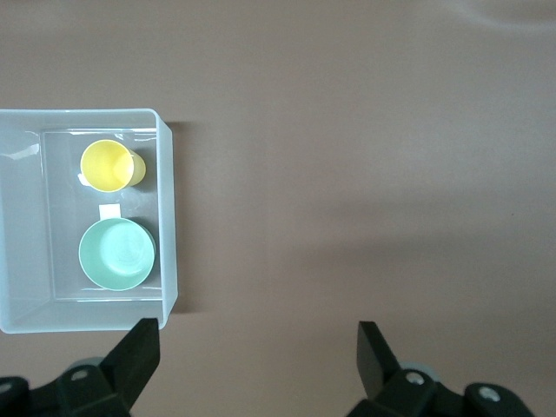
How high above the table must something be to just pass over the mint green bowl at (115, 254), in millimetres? Approx. 43 mm
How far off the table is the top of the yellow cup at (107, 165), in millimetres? Approx. 80 mm
